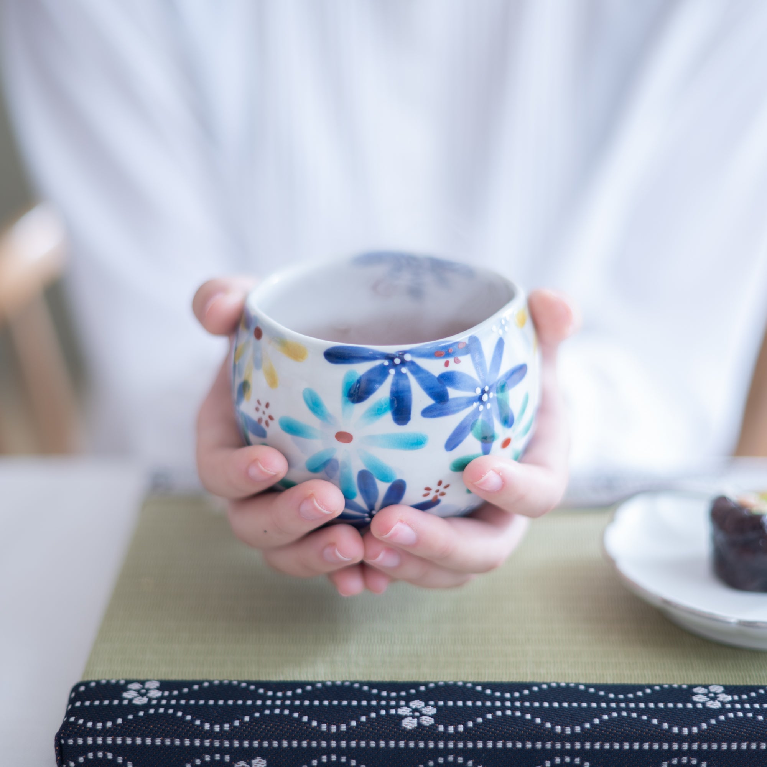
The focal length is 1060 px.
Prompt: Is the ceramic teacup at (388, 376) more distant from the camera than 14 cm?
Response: Yes

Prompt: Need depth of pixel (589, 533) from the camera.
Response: 43.2 cm

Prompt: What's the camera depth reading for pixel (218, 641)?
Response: 37.7 cm

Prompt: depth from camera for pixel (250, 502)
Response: 37.6 cm

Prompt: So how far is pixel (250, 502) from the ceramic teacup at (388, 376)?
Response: 8.0 cm

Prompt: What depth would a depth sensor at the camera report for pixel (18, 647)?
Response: 39.6 cm

